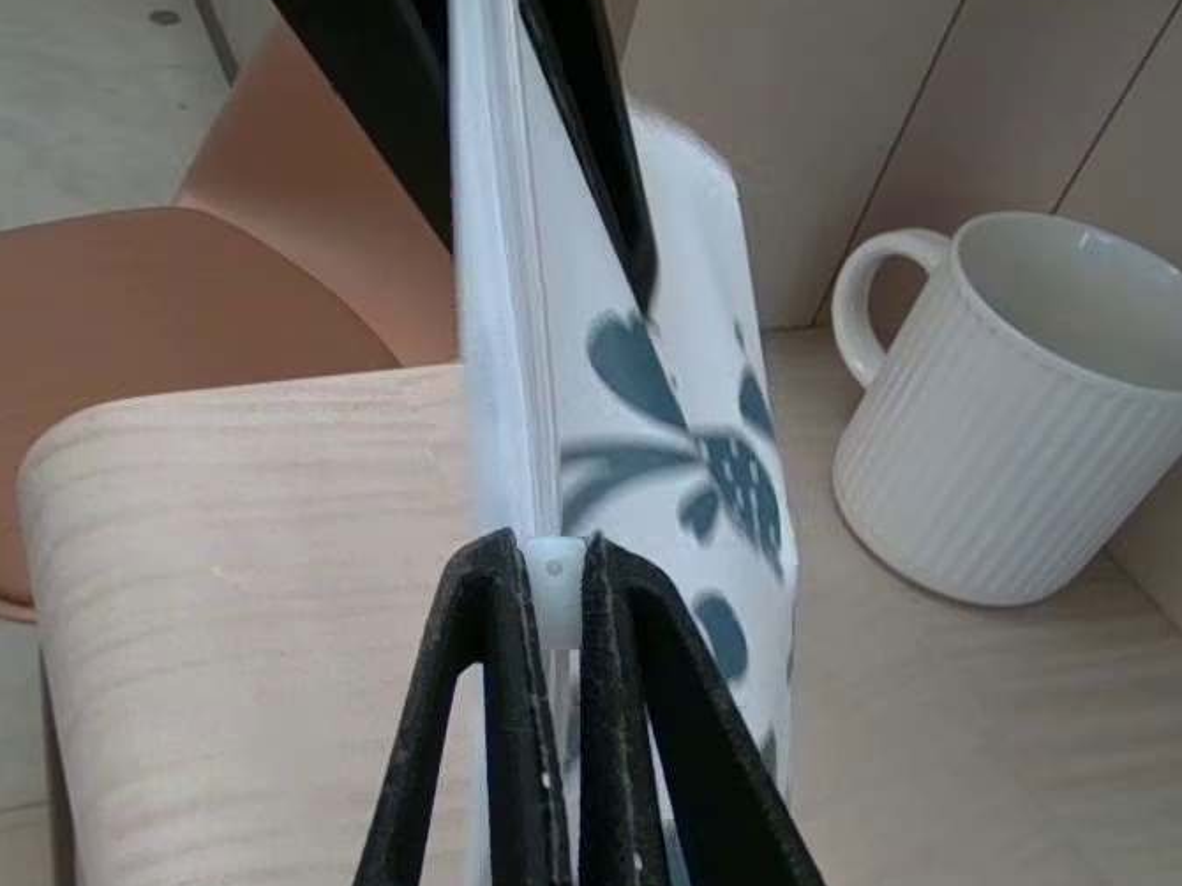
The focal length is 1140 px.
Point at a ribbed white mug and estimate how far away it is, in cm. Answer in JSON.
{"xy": [1013, 413], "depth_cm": 31.9}
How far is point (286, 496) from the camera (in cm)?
35.6
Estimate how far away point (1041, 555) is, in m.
0.343
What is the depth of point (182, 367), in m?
0.827
